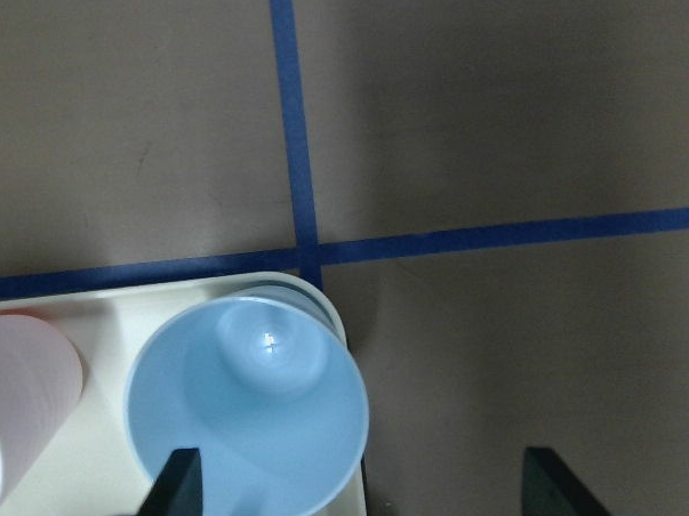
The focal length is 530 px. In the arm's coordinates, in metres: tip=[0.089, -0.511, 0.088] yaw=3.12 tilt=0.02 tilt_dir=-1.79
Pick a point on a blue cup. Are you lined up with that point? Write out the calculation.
Blue cup: pixel (248, 380)
Where the gripper would land: (364, 441)
Offset right in the picture ≈ -0.049 m
Offset up in the picture ≈ -0.002 m
Picture right, in the arm's axes = (cos(yaw), sin(yaw)) = (cos(3.12), sin(3.12)) = (-1.000, 0.022)
Picture up, in the arm's axes = (-sin(yaw), cos(yaw)) = (-0.022, -1.000)
Move = offset right · picture right + offset up · picture up = -0.049 · (-1.000, 0.022) + (-0.002) · (-0.022, -1.000) = (0.049, 0.001) m
New position = tip + move = (0.089, -0.511) + (0.049, 0.001) = (0.138, -0.510) m
Distance to move = √(0.049² + 0.001²) = 0.049 m
Lined up (within 0.02 m)? 0.049 ≥ 0.02, so no
